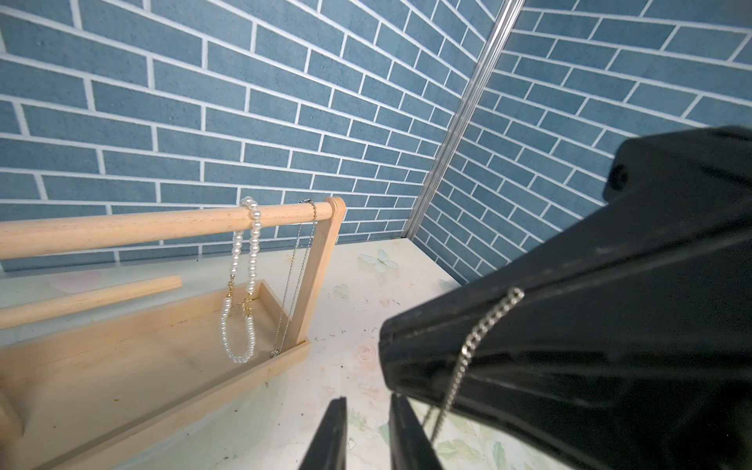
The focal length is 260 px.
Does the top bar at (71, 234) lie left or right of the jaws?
left
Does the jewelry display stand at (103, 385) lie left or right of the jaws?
left
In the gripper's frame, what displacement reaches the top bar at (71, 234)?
left: 15cm / up: 4cm / forward: 6cm
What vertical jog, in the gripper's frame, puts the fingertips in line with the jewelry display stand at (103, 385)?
down: 17cm
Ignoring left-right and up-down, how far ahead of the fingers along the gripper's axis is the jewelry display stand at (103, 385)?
14cm
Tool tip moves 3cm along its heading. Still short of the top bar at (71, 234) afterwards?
yes
